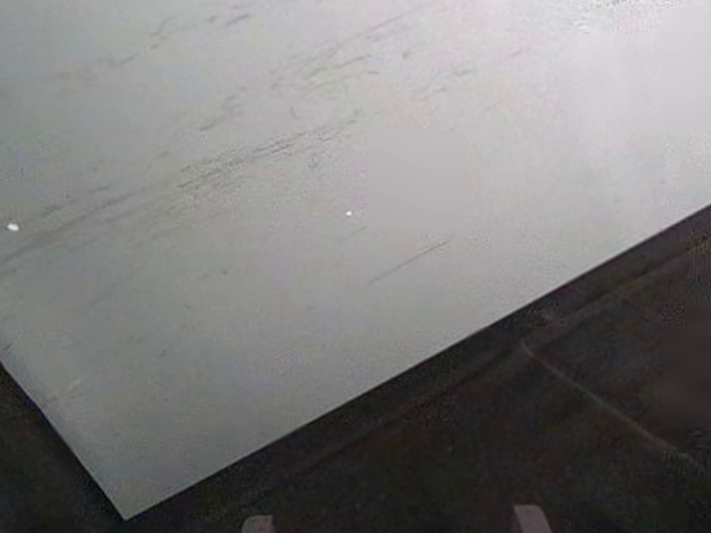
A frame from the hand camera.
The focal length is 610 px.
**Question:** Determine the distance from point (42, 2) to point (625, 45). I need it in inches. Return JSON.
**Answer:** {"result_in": 26.5}

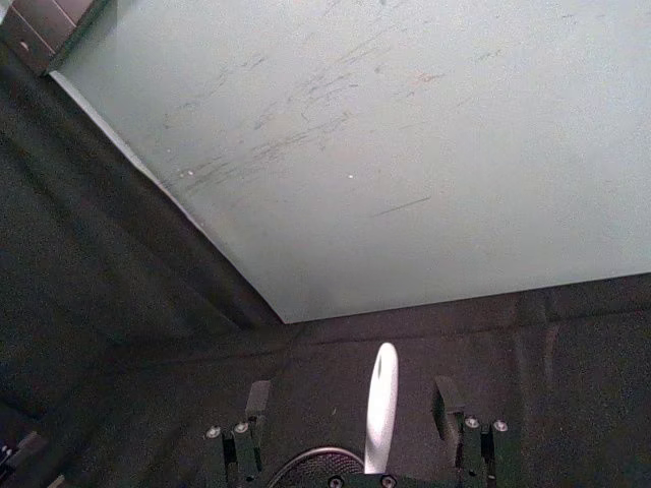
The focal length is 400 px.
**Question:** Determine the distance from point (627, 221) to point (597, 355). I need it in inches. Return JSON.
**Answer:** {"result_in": 17.1}

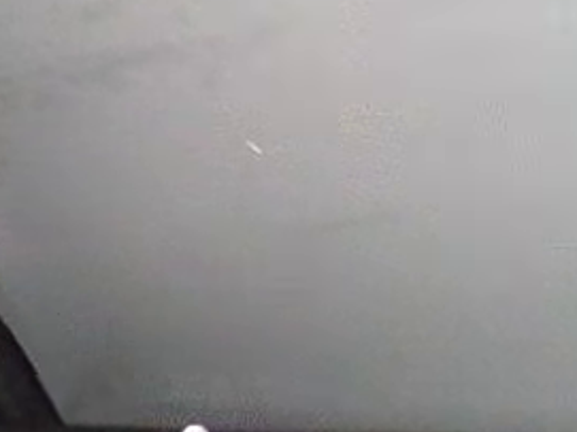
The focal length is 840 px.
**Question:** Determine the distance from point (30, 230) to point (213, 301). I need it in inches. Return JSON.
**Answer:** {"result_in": 8.6}

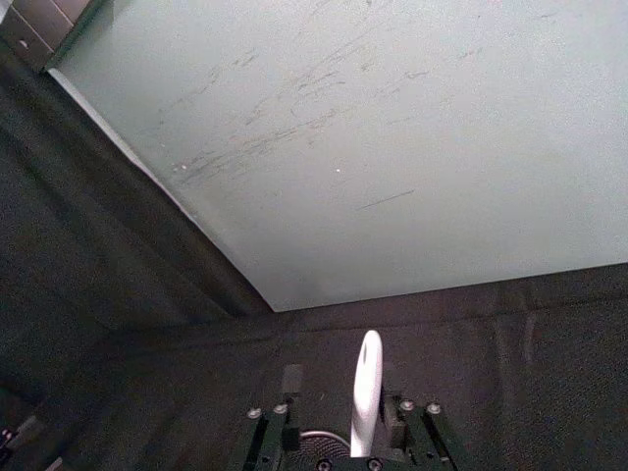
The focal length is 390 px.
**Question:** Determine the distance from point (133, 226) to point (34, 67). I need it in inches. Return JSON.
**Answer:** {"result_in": 14.1}

